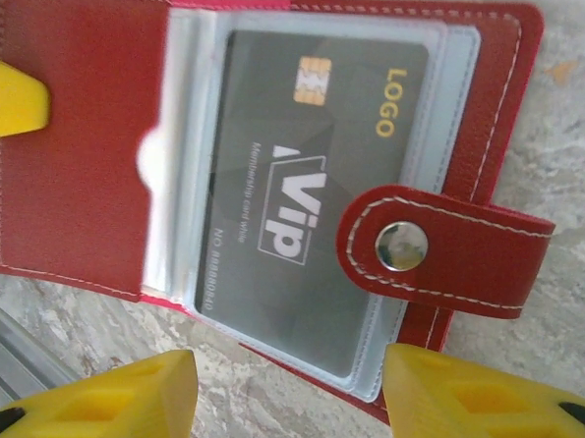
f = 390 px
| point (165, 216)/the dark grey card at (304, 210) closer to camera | dark grey card at (304, 210) |
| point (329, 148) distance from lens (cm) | 9.3 |
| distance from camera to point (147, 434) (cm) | 6.3 |
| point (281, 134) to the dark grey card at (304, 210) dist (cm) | 2.0 |
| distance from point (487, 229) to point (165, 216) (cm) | 9.1 |
